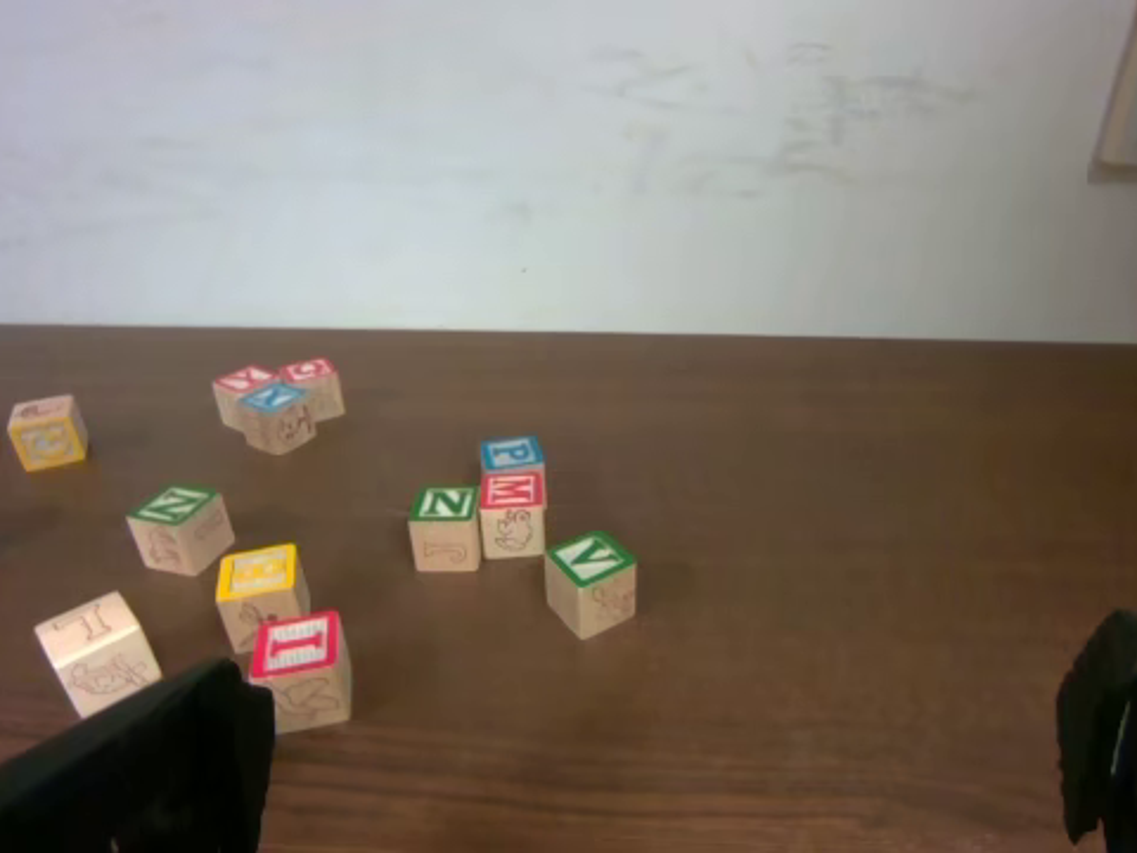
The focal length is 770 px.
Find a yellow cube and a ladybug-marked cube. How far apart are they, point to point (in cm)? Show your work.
Yellow cube: at (50, 439), depth ~ 44.4 cm
Ladybug-marked cube: at (588, 567), depth ~ 33.0 cm
Difference in the image plane ~ 32.3 cm
Depth difference = 44.4 - 33.0 = 11.4 cm
Total distance = sqrt(difference in the image plane**2 + depth difference**2) = sqrt(32.3**2 + 11.4**2) = 34.3 cm
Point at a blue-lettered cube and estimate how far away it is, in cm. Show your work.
Location: (271, 411)
Edges: (266, 386), (286, 452)
Apparent span = sqrt((286 - 266)**2 + (452 - 386)**2) = 69 px
Physical span ~ 4.2 cm
Distance = focal length * physical span / apparent span = 770 * 4.2 / 69 = 46.9 cm
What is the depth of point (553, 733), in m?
0.292
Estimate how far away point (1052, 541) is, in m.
0.398
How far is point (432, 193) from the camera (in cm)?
57.5
